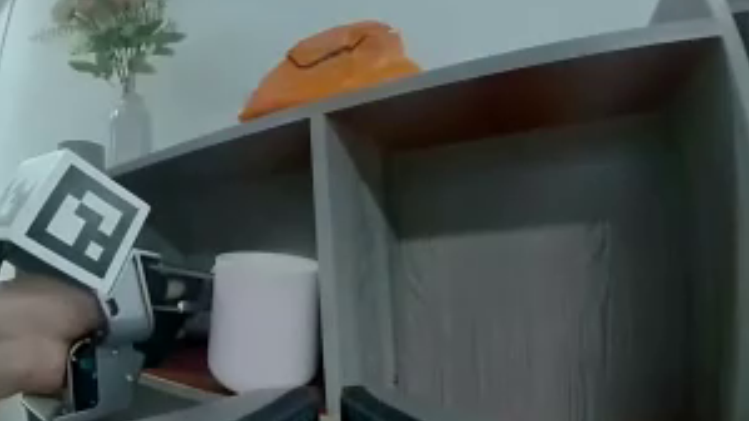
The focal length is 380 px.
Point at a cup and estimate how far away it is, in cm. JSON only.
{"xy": [264, 294], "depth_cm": 23.3}
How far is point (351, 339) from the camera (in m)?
0.250
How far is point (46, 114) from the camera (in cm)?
85.9
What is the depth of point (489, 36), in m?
0.332
